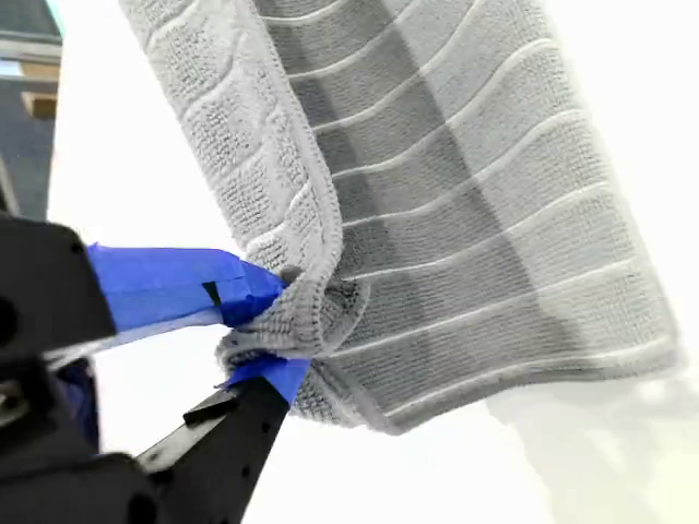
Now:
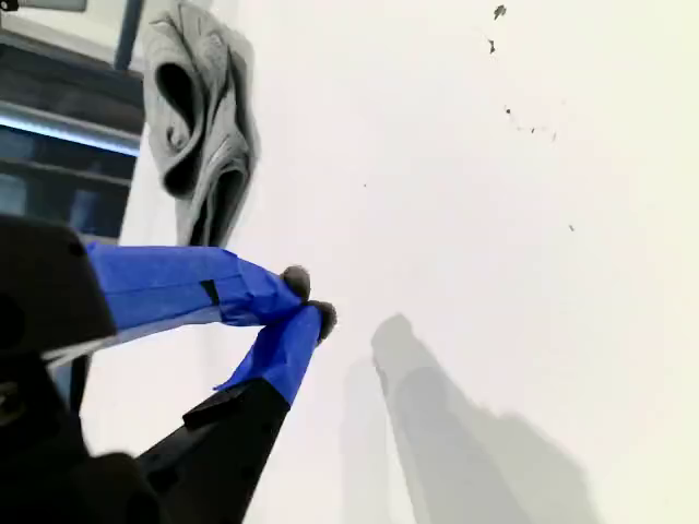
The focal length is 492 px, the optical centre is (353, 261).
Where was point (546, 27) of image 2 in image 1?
out of view
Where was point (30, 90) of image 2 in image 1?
out of view
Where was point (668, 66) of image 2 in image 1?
out of view
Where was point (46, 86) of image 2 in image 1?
out of view
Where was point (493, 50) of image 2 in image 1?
out of view
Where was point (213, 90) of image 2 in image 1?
out of view
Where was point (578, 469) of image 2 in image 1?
out of view
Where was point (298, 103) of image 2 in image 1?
out of view
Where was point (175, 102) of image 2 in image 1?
out of view
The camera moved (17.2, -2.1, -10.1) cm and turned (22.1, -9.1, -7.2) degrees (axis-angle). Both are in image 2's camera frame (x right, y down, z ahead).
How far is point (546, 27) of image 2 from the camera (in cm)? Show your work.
In image 1: out of view, so can't triangulate
Depth ≈ 11.4 cm
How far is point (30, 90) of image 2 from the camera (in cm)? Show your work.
In image 1: out of view, so can't triangulate
Depth ≈ 240.5 cm
